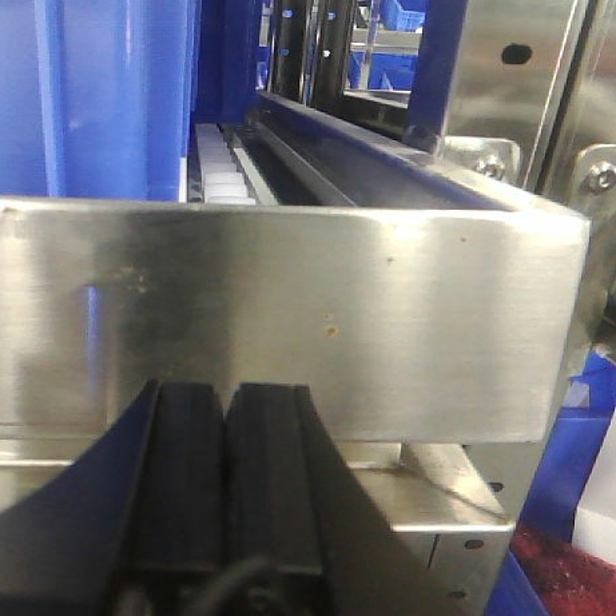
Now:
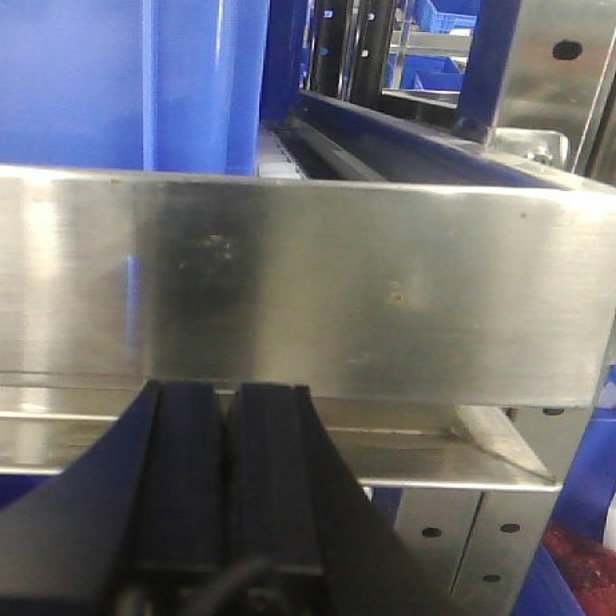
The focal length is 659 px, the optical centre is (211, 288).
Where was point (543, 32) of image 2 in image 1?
[490, 35]
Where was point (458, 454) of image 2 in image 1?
[409, 491]
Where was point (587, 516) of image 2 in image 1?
[555, 516]
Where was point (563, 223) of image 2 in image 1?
[508, 247]
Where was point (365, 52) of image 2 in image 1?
[326, 52]
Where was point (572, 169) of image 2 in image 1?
[524, 179]
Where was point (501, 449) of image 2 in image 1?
[453, 484]
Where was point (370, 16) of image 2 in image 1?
[331, 15]
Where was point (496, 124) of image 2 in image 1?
[445, 133]
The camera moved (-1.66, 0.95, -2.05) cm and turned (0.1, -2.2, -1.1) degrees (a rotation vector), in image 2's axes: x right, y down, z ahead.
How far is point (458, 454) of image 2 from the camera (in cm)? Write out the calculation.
Match in image 1: (409, 491)
Lens distortion: small
Without the rotation = (409, 491) rotated by (-0.1, 2.2, 1.1) degrees = (433, 499)
Parallax in y = 499 - 454 = 45 px
Pixels from centre = 499 - 288 = 211 px
Depth = (focal length * move down - pixels from centre * move ahead) / parallax = (659 * 0.95 - 211 * (-2.05)) / 45 = (626.05 - (-432.55)) / 45 = 1058.6 / 45 = 23.5 cm
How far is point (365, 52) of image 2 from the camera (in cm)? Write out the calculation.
Match in image 1: (326, 52)
Lens distortion: small
Without the rotation = (326, 52) rotated by (-0.1, 2.2, 1.1) degrees = (357, 54)
Parallax in x = 357 - 365 = -8 px, too small to triangulate
Estimated depth ~ 92.7 cm
